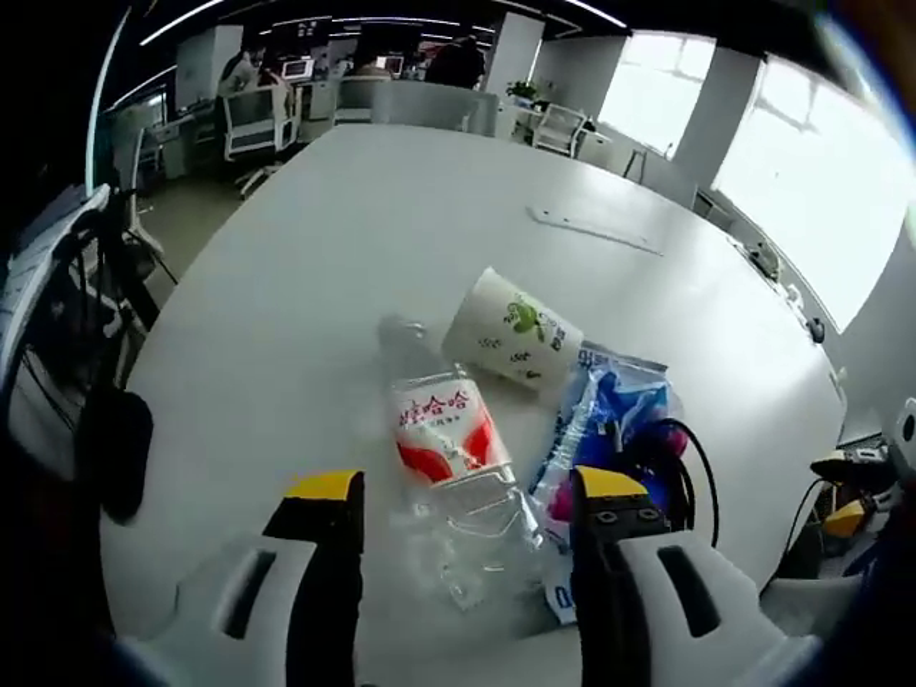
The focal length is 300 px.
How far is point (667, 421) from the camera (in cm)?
17.4
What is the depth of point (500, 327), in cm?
18.4
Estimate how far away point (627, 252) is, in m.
0.439
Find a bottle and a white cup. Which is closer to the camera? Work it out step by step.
Bottle: pixel (465, 490), depth: about 12.0 cm
White cup: pixel (504, 332), depth: about 18.4 cm
Comparison: 12.0 < 18.4
Closer: bottle
